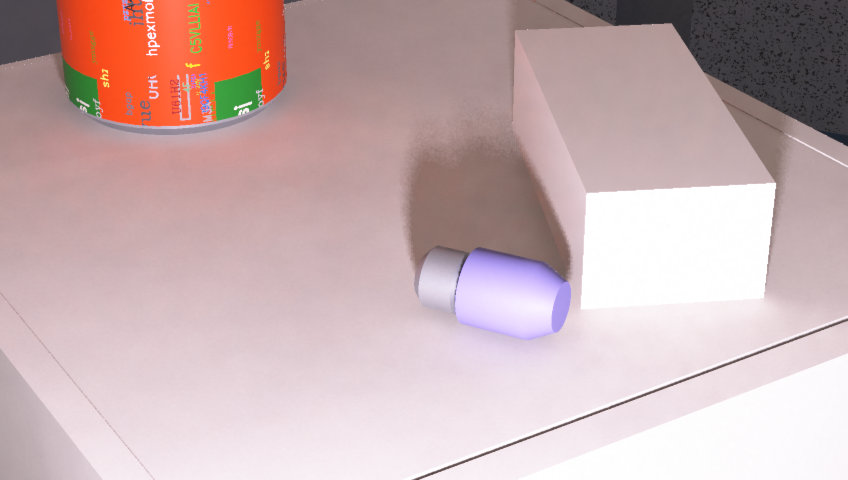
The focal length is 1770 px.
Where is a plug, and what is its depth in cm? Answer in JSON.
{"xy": [494, 291], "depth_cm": 45.2}
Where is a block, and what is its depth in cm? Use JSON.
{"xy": [639, 168], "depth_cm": 47.2}
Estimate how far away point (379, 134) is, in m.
0.572
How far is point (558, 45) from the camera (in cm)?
54.7
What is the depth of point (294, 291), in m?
0.484
